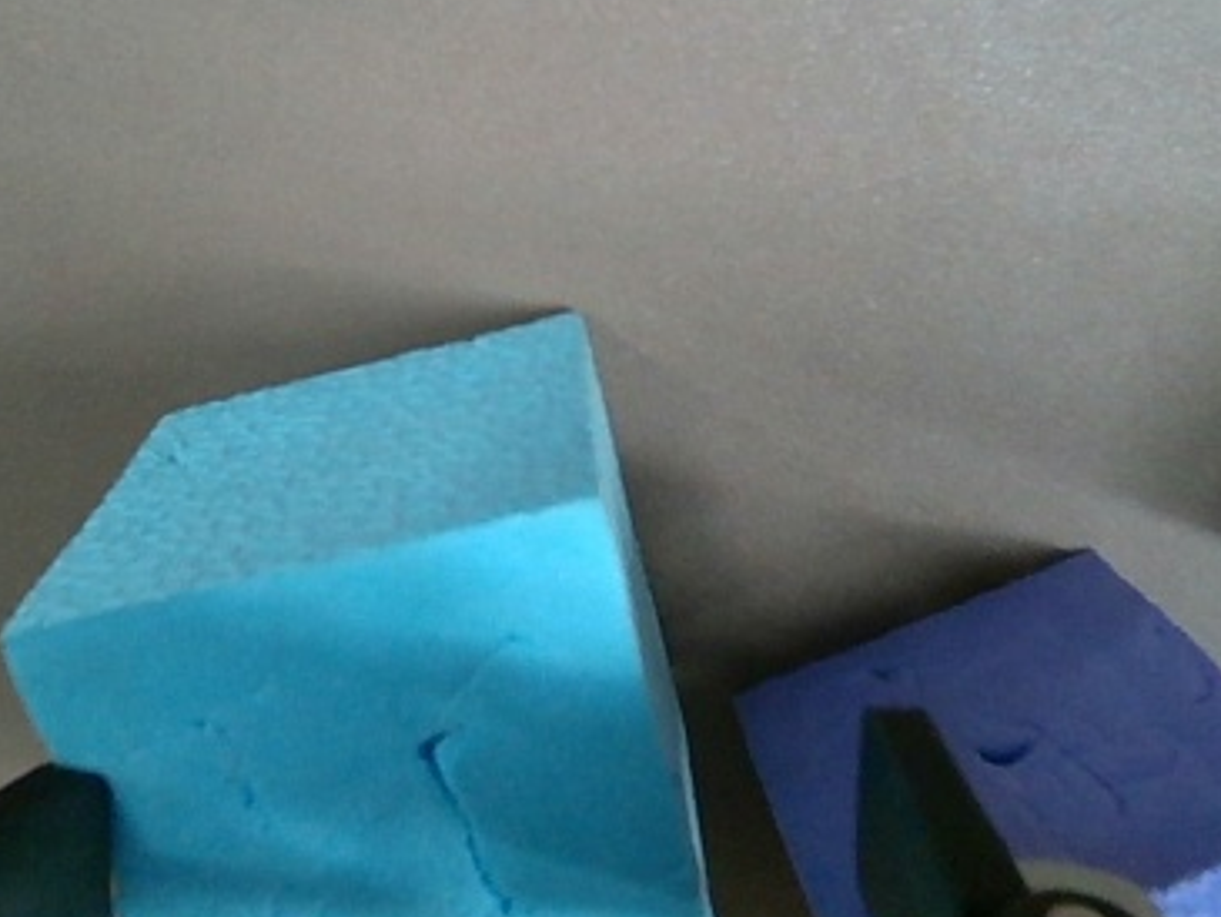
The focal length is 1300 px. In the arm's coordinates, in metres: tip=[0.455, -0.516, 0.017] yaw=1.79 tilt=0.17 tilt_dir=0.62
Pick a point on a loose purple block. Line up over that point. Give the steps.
Loose purple block: pixel (1088, 774)
Going straight down, the gripper lands at: (481, 772)
Error right in the image ~ 0.070 m
Error up in the image ~ 0.007 m
Image right, in the arm's axes = (cos(yaw), sin(yaw)) = (cos(1.79), sin(1.79)) = (-0.217, 0.976)
Image up, in the arm's axes = (-sin(yaw), cos(yaw)) = (-0.976, -0.217)
Move = error right * image right + error up * image up = 0.070 * (-0.217, 0.976) + 0.007 * (-0.976, -0.217) = (-0.022, 0.067) m
Goal = tip + move = (0.455, -0.516) + (-0.022, 0.067) = (0.433, -0.449) m
Distance to move = sqrt((-0.022)**2 + 0.067**2) = 0.071 m
Already lined up (within 0.02 m)? 0.071 >= 0.02, so no
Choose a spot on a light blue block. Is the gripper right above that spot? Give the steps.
Light blue block: pixel (386, 751)
Going straight down, the gripper lands at: (481, 772)
Error right in the image ~ -0.008 m
Error up in the image ~ 0.026 m
Image right, in the arm's axes = (cos(yaw), sin(yaw)) = (cos(1.79), sin(1.79)) = (-0.217, 0.976)
Image up, in the arm's axes = (-sin(yaw), cos(yaw)) = (-0.976, -0.217)
Move = error right * image right + error up * image up = -0.008 * (-0.217, 0.976) + 0.026 * (-0.976, -0.217) = (-0.024, -0.013) m
Goal = tip + move = (0.455, -0.516) + (-0.024, -0.013) = (0.431, -0.529) m
Distance to move = sqrt((-0.024)**2 + (-0.013)**2) = 0.027 m
Lined up (within 0.02 m)? 0.027 >= 0.02, so no
